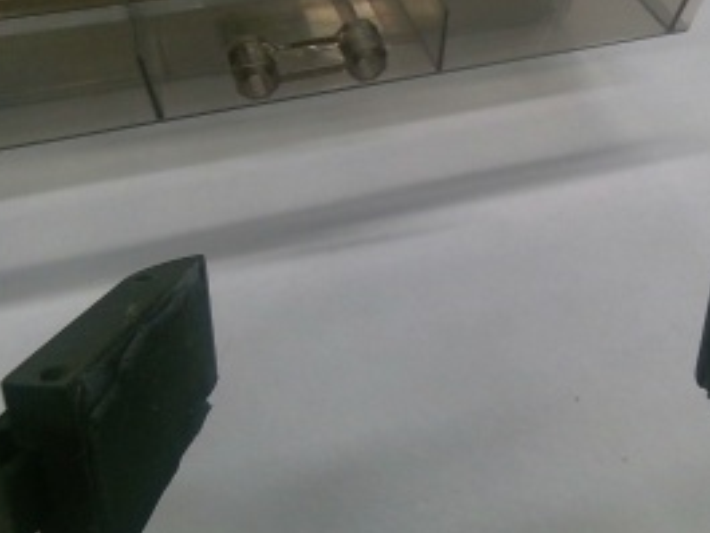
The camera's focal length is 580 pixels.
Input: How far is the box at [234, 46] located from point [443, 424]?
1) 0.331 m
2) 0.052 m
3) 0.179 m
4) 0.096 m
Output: 4) 0.096 m
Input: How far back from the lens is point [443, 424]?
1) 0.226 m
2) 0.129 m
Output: 2) 0.129 m
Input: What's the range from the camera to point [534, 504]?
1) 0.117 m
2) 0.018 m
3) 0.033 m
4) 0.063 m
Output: 1) 0.117 m
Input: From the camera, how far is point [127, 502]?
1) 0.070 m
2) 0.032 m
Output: 1) 0.070 m
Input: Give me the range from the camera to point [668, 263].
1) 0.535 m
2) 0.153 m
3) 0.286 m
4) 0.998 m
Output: 2) 0.153 m
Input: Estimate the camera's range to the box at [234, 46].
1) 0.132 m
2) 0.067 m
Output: 1) 0.132 m
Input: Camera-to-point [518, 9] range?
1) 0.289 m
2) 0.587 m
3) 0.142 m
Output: 3) 0.142 m
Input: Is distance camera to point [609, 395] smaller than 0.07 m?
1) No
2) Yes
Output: 1) No
